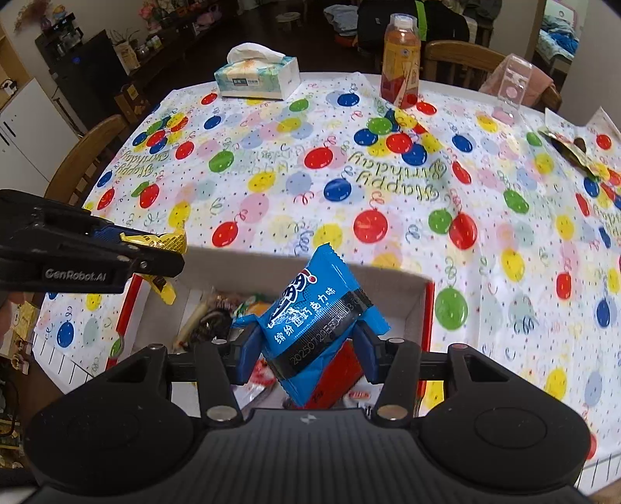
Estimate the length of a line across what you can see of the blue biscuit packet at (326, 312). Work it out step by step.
True size ~ 6.0 cm
Edge pixels: (269, 363), (359, 284)
Size in the image = sqrt((359 - 269)**2 + (363 - 284)**2) = 120 px
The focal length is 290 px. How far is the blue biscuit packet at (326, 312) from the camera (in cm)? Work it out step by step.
Distance from the camera = focal length * true size / size in the image = 290 * 6.0 / 120 = 14.5 cm
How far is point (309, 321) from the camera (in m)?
0.137
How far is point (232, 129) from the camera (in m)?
0.497
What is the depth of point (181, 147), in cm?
49.5
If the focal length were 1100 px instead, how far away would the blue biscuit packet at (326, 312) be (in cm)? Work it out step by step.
Distance from the camera = focal length * true size / size in the image = 1100 * 6.0 / 120 = 55.0 cm
